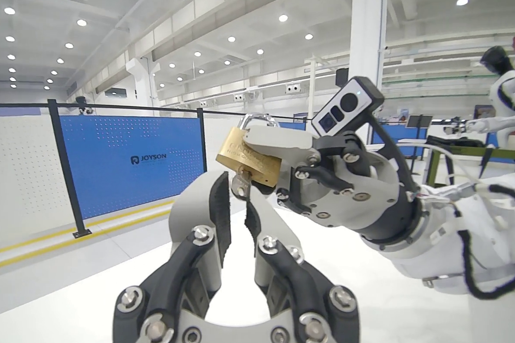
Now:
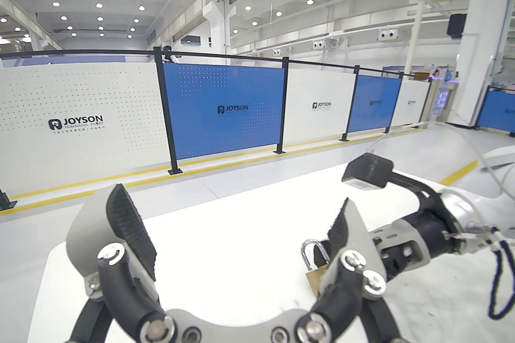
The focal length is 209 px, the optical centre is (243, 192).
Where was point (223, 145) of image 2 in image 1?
[143, 196]
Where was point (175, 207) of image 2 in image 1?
[76, 279]
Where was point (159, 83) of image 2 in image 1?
[58, 135]
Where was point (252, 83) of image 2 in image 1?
[170, 132]
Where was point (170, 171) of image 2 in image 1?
[76, 234]
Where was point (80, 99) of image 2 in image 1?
out of view
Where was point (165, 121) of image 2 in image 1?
[68, 176]
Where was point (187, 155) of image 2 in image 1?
[97, 213]
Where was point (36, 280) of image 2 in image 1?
out of view
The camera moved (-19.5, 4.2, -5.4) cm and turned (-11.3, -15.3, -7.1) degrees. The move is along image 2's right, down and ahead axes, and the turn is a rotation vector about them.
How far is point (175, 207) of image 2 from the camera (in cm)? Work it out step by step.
Match in image 1: (76, 279)
Lens distortion: too large to triangulate
Depth by eye ≈ 163.2 cm
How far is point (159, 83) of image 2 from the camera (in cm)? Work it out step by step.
Match in image 1: (58, 135)
Lens distortion: too large to triangulate
Depth by eye ≈ 184.1 cm
